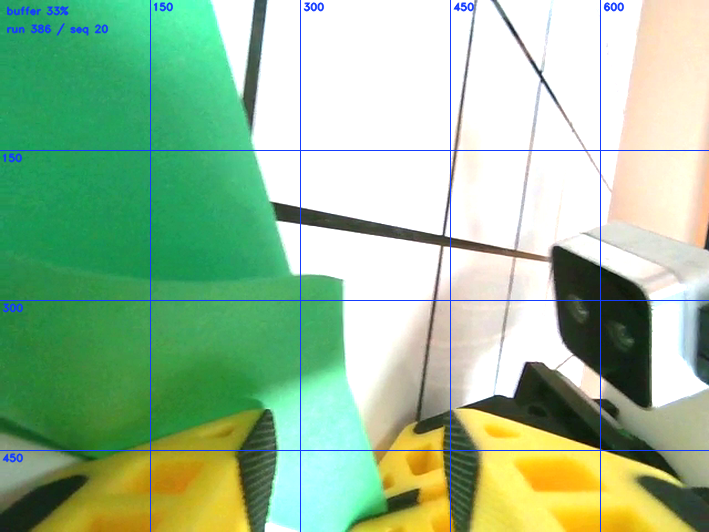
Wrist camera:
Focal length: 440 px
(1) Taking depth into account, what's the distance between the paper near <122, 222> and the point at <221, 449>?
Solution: Close to 4.0 cm.
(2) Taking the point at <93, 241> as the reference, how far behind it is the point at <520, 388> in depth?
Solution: Around 11.3 cm deeper.
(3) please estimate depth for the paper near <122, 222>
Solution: It's about 6.8 cm away.
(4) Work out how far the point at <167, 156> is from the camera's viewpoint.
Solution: The camera is 7.2 cm from the point at <167, 156>.
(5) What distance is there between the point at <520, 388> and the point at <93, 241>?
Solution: roughly 16.4 cm
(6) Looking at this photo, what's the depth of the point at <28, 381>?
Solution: It's about 6.0 cm away.
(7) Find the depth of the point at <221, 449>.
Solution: That's 7.2 cm.
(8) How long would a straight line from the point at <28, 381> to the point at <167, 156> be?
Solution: It comes to 3.9 cm.
